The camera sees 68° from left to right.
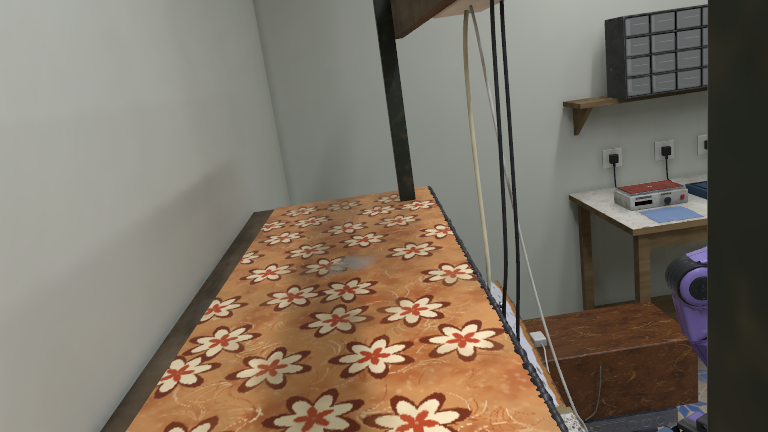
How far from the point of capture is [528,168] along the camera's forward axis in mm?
2457

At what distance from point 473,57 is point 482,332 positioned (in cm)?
181.4

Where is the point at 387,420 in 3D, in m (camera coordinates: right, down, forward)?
(0.003, 0.203, 0.567)

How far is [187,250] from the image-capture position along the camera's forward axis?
101.7 centimetres

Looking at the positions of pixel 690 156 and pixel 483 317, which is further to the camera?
pixel 690 156

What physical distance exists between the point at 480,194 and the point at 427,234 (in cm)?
26.8

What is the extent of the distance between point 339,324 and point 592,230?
6.576ft

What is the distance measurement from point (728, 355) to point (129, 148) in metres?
0.835

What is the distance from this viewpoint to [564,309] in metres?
2.626

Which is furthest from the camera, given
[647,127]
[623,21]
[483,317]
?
[647,127]

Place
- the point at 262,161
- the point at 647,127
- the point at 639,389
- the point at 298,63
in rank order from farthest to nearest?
the point at 647,127, the point at 298,63, the point at 262,161, the point at 639,389

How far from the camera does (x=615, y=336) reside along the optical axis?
158.2cm

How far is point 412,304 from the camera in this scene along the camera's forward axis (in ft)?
2.739

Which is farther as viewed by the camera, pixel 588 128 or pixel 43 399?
pixel 588 128

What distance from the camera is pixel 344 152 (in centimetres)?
239.4

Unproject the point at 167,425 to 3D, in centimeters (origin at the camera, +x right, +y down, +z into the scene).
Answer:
(-23.3, 22.5, 61.4)

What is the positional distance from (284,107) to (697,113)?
175.4 cm

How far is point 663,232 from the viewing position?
1.964 meters

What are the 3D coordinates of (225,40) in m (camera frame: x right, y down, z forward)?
(-0.448, -0.496, 1.610)

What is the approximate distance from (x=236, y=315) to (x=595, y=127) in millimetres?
1986

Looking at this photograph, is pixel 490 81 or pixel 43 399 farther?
pixel 490 81

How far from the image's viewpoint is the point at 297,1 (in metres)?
2.242

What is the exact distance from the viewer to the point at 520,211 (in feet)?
8.206
